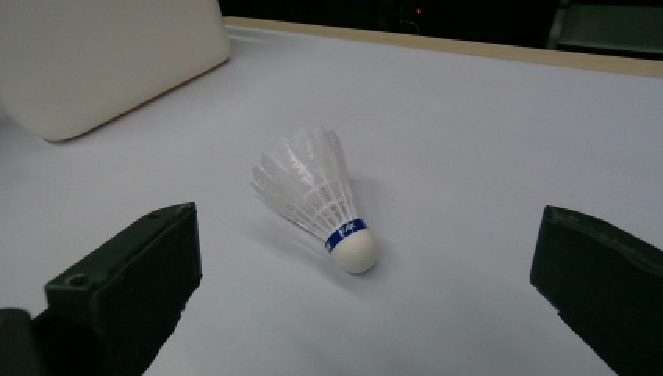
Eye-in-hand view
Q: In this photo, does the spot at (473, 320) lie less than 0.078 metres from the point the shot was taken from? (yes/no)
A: No
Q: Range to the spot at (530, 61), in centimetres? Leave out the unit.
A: 34.2
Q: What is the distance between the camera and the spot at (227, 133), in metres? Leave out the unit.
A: 0.311
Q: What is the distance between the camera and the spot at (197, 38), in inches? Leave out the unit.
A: 15.7
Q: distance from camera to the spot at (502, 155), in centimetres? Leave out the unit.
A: 23.4
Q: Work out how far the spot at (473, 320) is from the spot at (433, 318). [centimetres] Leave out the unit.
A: 1.7
